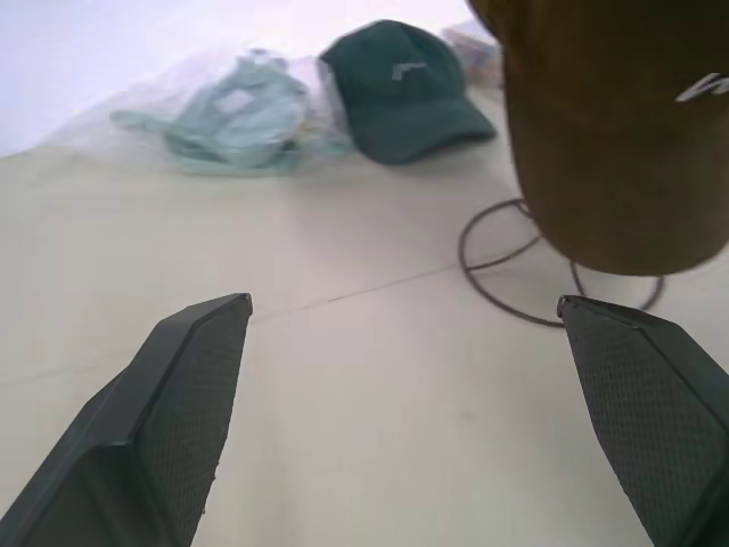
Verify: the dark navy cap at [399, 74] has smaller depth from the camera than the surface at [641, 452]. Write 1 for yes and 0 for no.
0

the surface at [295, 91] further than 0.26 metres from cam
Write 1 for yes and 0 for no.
1

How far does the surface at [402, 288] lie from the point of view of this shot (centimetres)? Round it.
The surface at [402, 288] sits about 35 centimetres away.

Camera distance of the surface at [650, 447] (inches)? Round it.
About 3 inches from the camera.

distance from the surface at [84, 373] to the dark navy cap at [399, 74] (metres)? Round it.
They're about 0.42 metres apart.

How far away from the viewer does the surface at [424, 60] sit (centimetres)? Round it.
Close to 51 centimetres.

